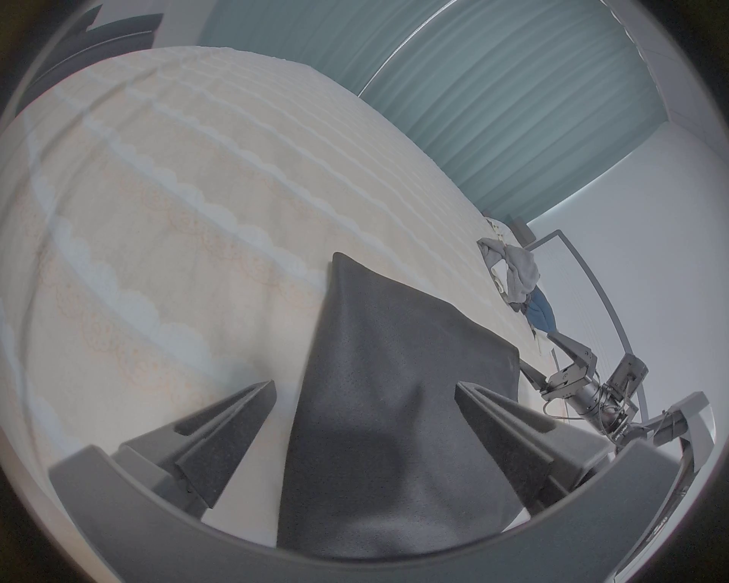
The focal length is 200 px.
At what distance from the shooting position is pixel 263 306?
0.336 ft

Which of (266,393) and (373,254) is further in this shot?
(373,254)

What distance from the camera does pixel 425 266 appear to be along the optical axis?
242 mm

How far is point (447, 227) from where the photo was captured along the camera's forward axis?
0.399m

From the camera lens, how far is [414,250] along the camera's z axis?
9.66 inches

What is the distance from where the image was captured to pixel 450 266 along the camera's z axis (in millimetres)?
301

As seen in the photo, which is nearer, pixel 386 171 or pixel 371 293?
pixel 371 293

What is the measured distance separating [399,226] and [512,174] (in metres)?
1.659

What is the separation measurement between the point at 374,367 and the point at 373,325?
0.097ft

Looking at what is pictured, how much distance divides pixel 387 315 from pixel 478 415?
93mm

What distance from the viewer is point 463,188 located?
1.369 metres

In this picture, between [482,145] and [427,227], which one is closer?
[427,227]

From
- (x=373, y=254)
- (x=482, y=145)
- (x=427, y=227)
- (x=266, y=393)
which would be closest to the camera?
(x=266, y=393)

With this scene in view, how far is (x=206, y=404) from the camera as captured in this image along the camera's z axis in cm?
6.5

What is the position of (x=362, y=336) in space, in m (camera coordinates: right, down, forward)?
(0.000, 0.029, 0.126)

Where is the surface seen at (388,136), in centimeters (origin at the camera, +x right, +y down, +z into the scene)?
(8.9, -53.5, 56.6)

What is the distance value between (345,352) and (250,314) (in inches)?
2.27

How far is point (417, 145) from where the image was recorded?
1185mm

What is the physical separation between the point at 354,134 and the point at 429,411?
18.77 inches

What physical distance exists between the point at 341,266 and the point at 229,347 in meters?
0.091

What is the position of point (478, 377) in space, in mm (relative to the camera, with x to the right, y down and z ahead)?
(131, 96, 192)

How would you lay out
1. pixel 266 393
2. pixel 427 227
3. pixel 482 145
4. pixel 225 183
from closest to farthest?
1. pixel 266 393
2. pixel 225 183
3. pixel 427 227
4. pixel 482 145

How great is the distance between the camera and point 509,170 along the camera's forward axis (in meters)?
1.142
